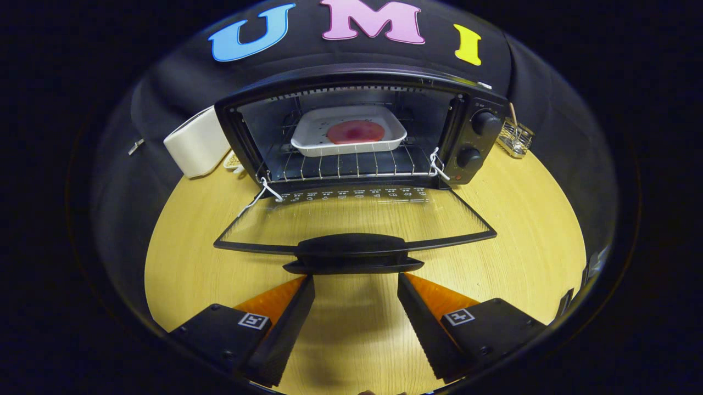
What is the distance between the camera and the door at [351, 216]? 243 millimetres.
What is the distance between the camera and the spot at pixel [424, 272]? 198 millimetres.
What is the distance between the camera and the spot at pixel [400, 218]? 242 millimetres.
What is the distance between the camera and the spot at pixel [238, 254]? 210 millimetres.
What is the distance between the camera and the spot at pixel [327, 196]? 263 millimetres.
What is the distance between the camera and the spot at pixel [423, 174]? 236 millimetres.
